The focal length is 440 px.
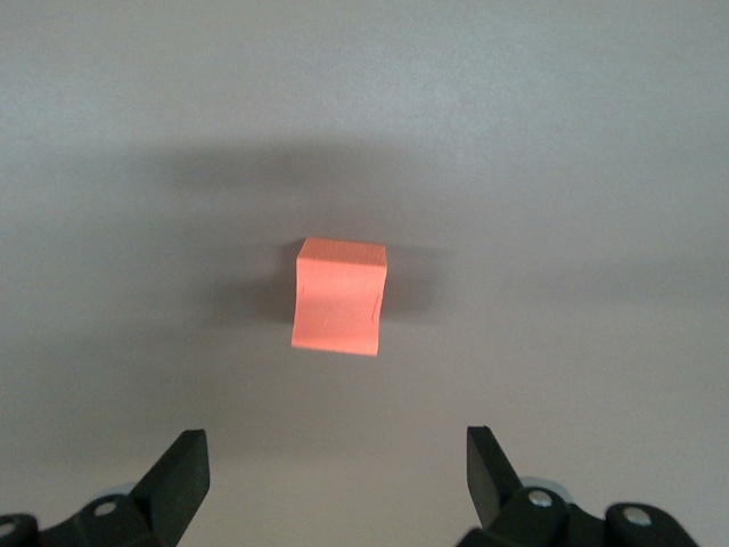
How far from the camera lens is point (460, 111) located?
303 mm

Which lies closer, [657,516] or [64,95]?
[657,516]

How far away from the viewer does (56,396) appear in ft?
1.239

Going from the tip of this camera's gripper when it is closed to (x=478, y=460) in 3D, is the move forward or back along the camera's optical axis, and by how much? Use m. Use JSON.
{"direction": "back", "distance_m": 0.032}

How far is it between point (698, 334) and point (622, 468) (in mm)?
138

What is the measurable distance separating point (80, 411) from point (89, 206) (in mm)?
185

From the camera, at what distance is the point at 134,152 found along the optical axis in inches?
12.40

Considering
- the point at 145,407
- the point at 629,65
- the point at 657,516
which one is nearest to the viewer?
the point at 657,516

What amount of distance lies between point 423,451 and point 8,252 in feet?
1.229

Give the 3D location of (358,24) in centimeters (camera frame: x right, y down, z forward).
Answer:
(-0.6, -16.5, 28.8)

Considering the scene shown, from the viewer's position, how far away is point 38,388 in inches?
14.78

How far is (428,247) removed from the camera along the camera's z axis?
333 mm

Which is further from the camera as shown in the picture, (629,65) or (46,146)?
(46,146)

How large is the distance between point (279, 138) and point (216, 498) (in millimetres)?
329

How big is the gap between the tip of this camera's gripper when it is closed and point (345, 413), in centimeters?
22.3

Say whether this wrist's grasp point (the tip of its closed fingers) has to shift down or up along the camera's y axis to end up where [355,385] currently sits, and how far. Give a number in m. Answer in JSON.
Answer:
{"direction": "down", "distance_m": 0.033}

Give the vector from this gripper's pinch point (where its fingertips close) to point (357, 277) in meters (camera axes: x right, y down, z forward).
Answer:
(0.004, -0.058, 0.127)

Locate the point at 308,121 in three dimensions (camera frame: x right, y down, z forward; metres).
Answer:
(-0.041, -0.107, 0.307)

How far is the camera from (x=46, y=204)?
12.88 inches

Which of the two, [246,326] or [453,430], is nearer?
[246,326]

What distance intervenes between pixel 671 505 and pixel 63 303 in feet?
1.843

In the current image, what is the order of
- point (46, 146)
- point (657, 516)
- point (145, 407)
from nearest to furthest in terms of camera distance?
point (657, 516), point (46, 146), point (145, 407)

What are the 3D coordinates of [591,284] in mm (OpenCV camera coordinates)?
(174, 7, 340)

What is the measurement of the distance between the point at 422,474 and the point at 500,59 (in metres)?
0.343

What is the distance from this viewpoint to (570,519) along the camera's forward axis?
99 millimetres

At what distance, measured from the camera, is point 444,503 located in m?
0.406

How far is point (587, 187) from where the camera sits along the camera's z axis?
0.318 metres
